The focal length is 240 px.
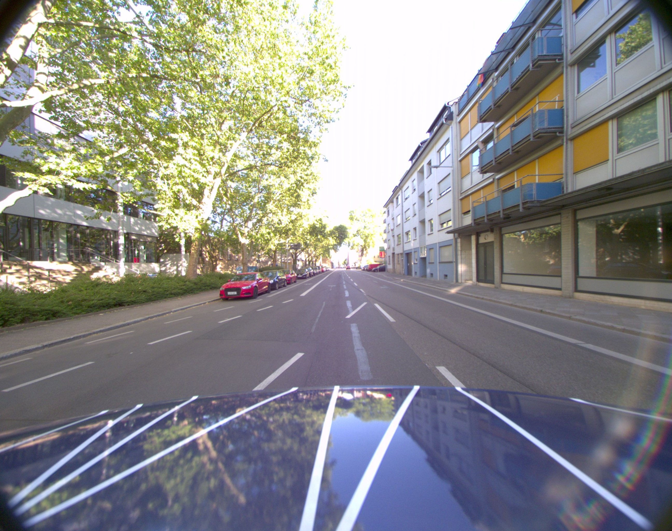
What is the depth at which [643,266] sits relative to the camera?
12715mm

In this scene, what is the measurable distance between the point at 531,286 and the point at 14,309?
18.2m

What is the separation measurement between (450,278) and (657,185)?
12.7m

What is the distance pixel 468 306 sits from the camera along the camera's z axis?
955 cm

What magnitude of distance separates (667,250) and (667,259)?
549 mm

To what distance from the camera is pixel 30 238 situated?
17212 mm

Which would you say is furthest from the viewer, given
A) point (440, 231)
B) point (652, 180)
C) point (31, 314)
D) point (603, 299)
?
point (440, 231)

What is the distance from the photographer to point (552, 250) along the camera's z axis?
12.7 m

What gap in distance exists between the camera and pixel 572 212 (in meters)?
8.81

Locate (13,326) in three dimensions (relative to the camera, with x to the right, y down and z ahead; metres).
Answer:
(-8.64, 1.54, 6.31)

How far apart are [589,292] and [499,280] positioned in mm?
4552

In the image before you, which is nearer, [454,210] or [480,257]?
[480,257]

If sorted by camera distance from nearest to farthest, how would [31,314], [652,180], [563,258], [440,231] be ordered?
[652,180]
[31,314]
[563,258]
[440,231]

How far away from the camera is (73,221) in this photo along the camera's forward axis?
19.1 m

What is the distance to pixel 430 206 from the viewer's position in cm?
2249

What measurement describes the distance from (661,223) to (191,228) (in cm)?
2449

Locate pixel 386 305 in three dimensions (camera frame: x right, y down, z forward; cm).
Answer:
(204, 155, 979)

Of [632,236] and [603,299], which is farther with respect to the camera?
[632,236]

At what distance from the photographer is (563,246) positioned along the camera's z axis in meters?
9.13

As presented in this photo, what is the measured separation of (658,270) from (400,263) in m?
23.3

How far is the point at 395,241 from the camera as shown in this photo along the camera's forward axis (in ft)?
122

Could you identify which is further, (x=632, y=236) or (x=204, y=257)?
(x=204, y=257)

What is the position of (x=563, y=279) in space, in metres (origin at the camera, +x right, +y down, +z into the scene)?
(8.79, 0.43, 9.16)
